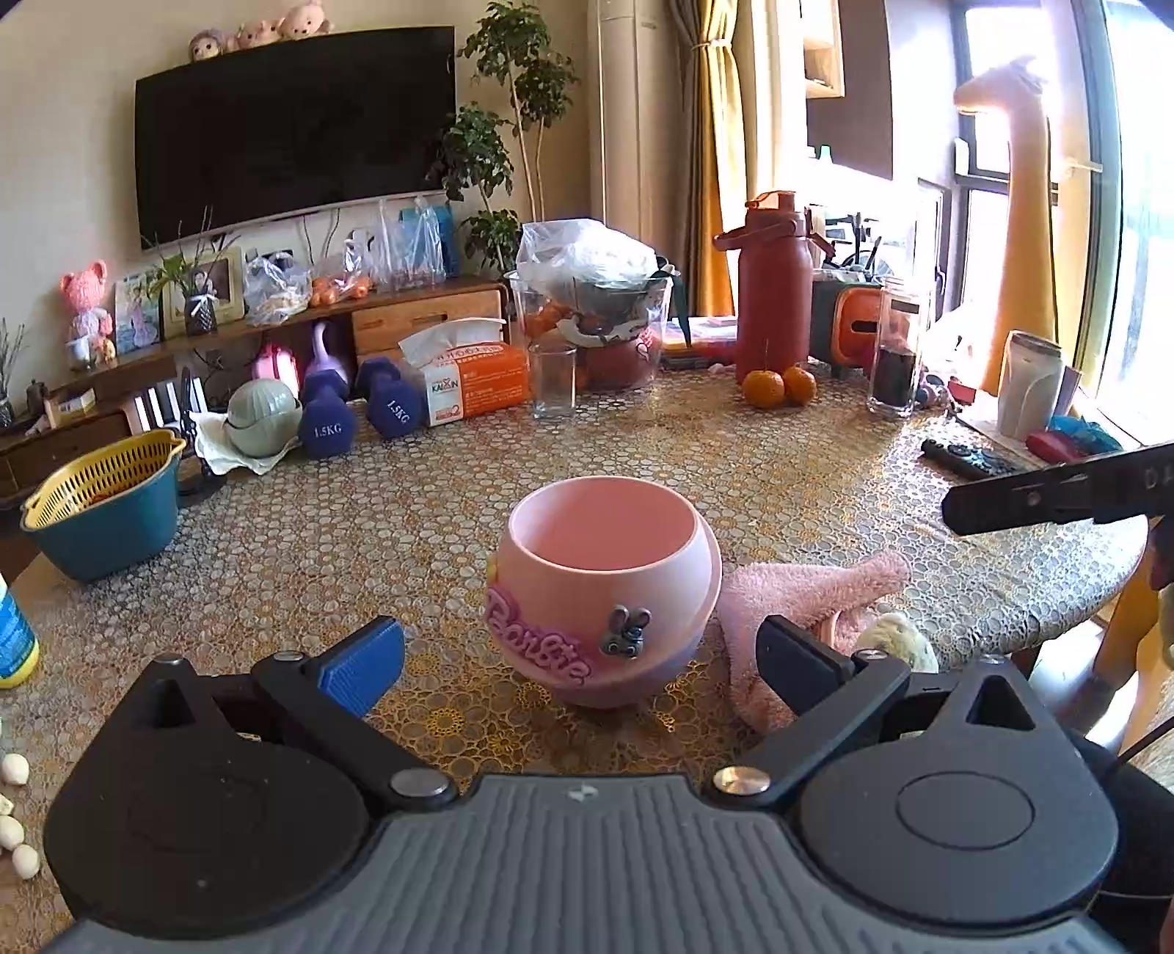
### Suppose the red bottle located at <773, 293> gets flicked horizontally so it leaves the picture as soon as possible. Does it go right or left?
right

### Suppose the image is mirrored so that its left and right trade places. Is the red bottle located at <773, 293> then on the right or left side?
left

